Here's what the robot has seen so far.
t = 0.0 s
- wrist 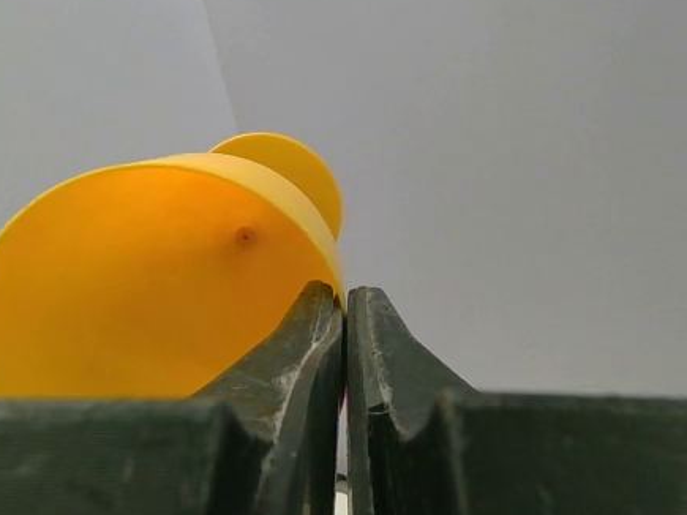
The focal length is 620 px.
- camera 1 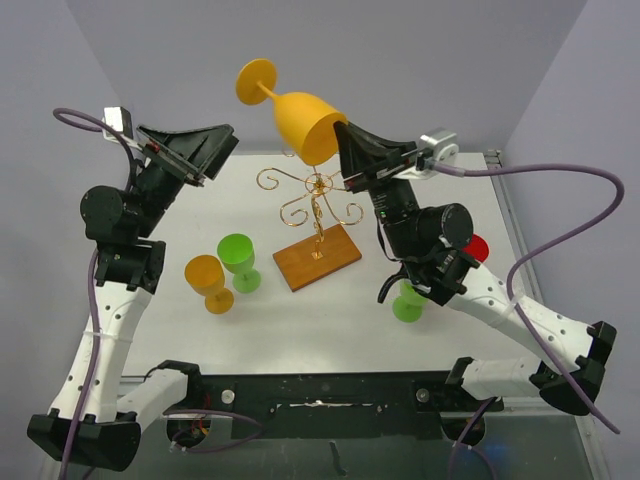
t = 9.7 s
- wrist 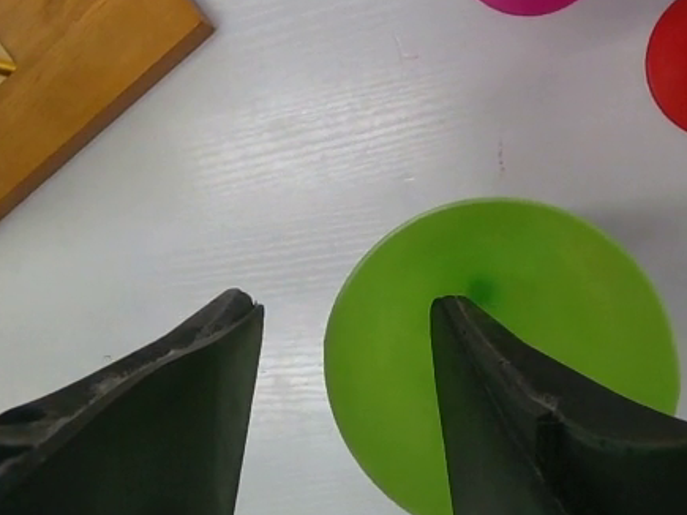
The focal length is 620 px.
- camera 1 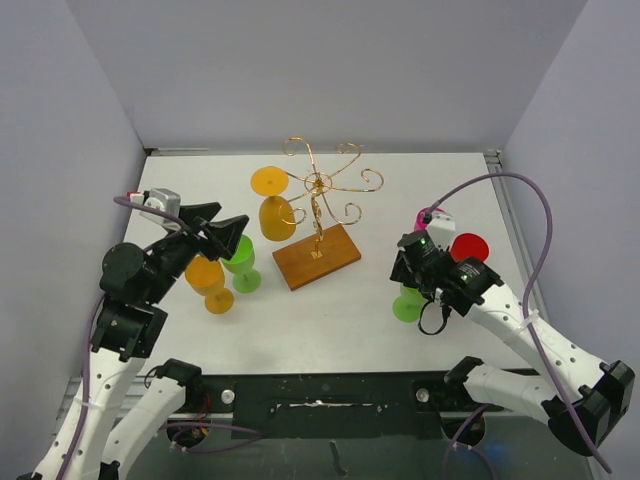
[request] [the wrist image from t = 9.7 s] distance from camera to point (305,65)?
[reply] about 31.3 cm
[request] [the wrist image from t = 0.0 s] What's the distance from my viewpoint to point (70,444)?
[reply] about 3.3 cm
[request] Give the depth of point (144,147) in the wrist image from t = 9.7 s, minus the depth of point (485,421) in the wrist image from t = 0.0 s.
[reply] 29.9 cm
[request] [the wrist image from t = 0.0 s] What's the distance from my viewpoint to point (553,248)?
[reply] about 65.0 cm
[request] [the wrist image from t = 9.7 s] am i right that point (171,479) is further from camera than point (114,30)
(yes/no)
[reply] no
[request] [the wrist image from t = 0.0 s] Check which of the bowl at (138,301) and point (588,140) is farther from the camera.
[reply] point (588,140)
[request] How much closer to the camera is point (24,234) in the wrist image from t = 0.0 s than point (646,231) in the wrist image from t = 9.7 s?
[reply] 16.6 cm
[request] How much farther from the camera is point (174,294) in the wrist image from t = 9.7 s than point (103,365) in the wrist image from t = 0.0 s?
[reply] 20.2 cm
